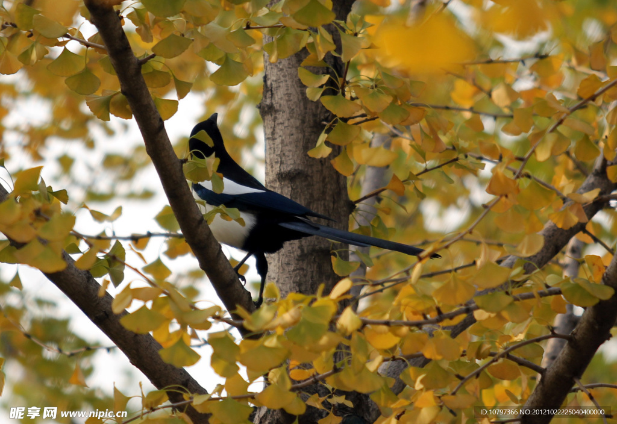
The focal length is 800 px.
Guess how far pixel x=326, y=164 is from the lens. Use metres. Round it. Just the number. 1.01
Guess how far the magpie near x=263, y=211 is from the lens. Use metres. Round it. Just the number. 1.08
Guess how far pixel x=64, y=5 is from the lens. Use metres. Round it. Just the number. 0.75
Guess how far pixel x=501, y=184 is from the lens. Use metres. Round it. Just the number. 0.70
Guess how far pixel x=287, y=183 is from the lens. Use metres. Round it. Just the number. 1.01
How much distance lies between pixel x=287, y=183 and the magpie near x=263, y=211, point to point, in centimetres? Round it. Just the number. 9
